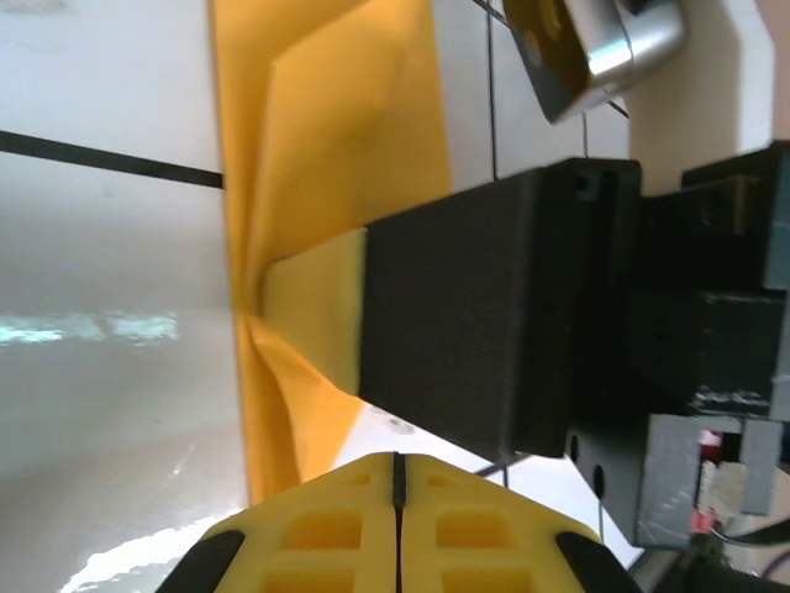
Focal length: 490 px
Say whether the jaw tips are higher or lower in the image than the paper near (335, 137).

In the image, the jaw tips appear lower than the paper near (335, 137).

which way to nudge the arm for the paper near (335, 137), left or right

The answer is left.

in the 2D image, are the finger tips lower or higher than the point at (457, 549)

In the 2D image, the finger tips appear higher than the point at (457, 549).

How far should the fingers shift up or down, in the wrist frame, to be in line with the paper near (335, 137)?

5 cm up in the tool frame.

